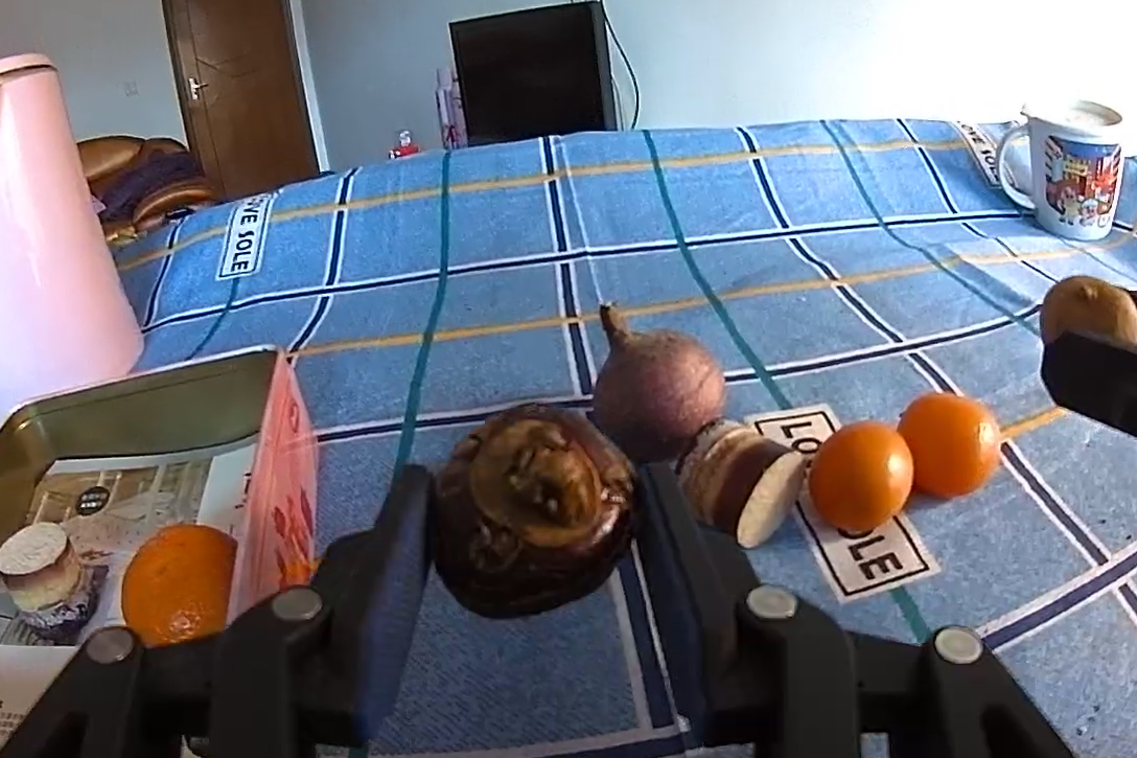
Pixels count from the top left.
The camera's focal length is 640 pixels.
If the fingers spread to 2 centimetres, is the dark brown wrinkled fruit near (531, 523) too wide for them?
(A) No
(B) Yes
B
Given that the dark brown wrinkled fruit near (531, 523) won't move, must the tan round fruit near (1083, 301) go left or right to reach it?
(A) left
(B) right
A
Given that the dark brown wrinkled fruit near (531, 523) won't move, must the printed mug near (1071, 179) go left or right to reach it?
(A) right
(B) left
B
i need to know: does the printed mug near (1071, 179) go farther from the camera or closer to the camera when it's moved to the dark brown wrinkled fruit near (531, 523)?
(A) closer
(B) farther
A
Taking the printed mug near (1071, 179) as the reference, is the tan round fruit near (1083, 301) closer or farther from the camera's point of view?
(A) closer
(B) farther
A
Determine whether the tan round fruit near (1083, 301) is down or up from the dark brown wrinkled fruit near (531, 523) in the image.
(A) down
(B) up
B
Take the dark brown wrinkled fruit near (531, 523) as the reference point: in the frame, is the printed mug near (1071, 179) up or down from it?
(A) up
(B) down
A
